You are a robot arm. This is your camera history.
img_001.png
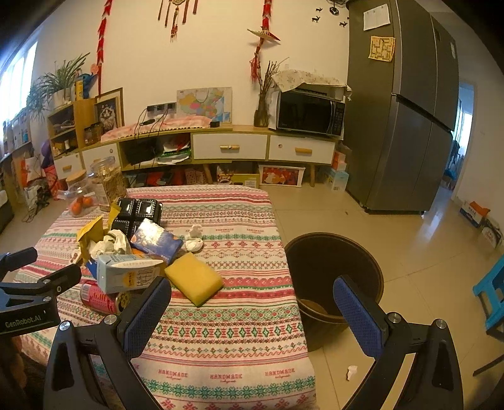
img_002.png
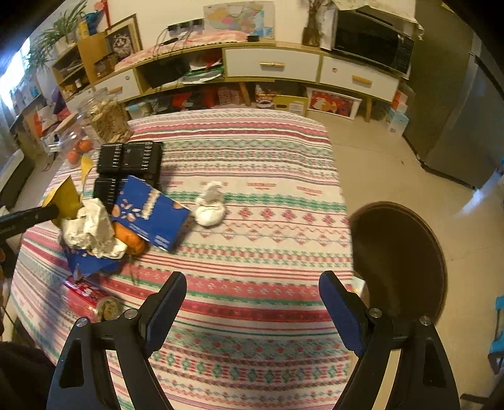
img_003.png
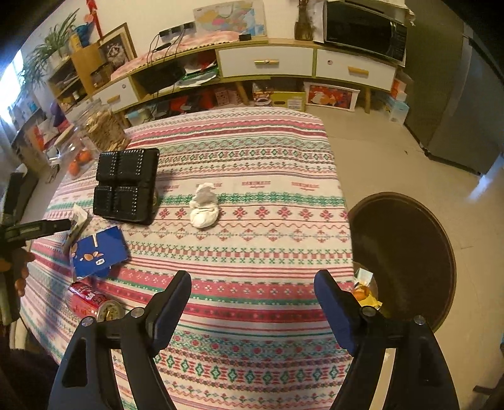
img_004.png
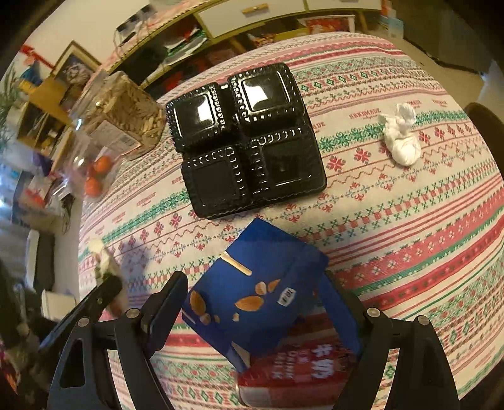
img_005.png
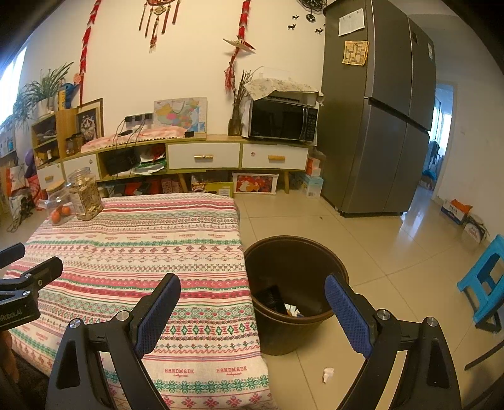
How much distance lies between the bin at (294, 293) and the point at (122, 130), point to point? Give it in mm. Around 1556 millimetres.
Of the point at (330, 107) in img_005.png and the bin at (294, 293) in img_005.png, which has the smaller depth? The bin at (294, 293) in img_005.png is in front.
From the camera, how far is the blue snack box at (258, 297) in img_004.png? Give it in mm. Looks like 120 millimetres.
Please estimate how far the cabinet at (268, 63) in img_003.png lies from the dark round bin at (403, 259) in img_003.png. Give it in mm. My estimate is 992 millimetres.
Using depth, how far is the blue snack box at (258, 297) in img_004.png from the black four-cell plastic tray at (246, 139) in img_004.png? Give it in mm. approx 108 millimetres
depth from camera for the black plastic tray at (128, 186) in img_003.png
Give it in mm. That's 222 millimetres.
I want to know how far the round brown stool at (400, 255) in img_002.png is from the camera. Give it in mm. 345 millimetres.
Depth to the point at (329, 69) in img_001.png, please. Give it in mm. Roughly 1077 millimetres.
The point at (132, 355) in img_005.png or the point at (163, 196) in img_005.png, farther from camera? Probably the point at (163, 196) in img_005.png.
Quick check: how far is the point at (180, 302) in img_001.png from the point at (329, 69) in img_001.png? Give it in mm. About 1706 millimetres.
